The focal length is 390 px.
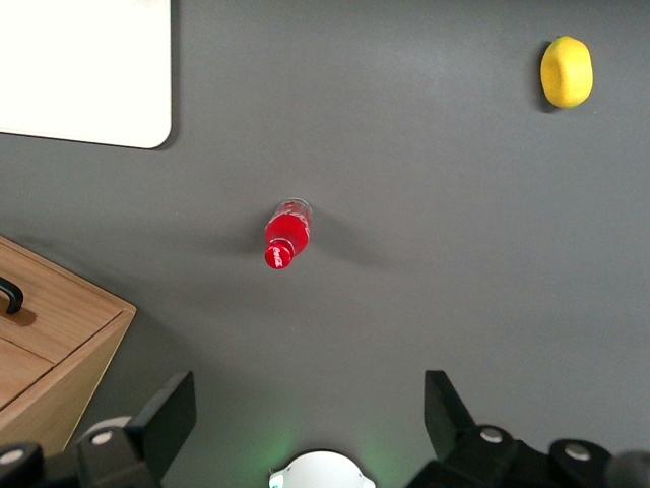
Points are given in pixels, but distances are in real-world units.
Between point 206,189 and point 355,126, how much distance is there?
23.0 centimetres

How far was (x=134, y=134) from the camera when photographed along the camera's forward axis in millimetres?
537

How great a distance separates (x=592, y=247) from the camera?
0.59 metres

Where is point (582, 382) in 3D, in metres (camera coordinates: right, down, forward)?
(0.431, 0.236, 0.660)

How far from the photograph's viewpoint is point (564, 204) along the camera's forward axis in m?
0.57

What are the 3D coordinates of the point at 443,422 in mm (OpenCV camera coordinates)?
(33, 51, 112)

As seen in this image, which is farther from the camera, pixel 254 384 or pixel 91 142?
pixel 254 384

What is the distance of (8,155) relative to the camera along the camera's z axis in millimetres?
545

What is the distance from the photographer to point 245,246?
0.59 m

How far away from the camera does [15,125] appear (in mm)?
533

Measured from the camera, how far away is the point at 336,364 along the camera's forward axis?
646 millimetres

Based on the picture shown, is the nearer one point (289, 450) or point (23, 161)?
point (23, 161)

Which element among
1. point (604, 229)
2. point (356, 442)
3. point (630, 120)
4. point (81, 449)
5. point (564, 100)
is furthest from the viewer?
point (356, 442)

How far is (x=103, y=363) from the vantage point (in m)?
0.59

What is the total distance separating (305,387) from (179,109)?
0.47 m

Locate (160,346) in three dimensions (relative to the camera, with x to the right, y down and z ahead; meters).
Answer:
(-0.275, 0.166, 0.636)

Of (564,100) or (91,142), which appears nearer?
(564,100)

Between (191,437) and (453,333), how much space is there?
0.49 m

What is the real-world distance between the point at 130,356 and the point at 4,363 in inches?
9.33

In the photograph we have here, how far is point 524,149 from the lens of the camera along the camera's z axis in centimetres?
54.7

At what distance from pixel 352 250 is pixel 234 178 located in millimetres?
202

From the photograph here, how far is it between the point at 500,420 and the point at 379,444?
0.22m

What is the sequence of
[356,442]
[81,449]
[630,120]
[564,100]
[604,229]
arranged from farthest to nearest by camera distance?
[356,442] > [604,229] > [630,120] > [564,100] > [81,449]
